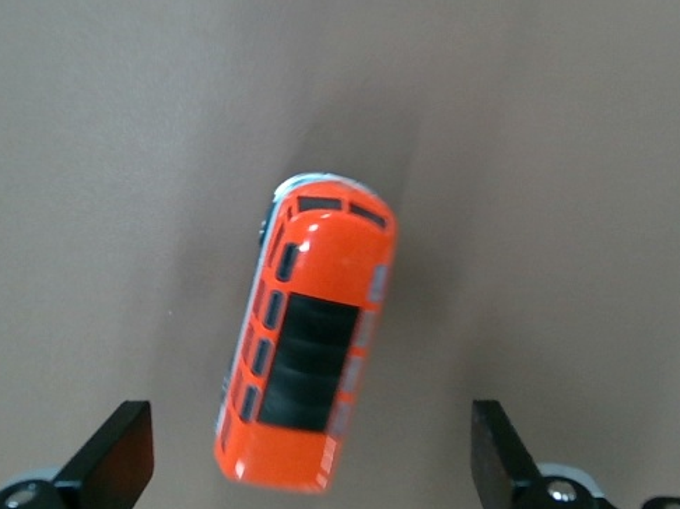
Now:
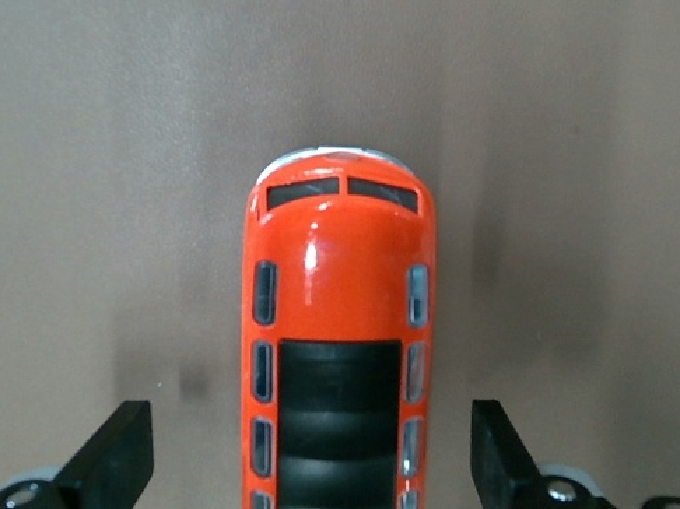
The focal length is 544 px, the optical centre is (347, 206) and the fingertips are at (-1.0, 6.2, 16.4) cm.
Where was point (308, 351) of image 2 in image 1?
[305, 302]
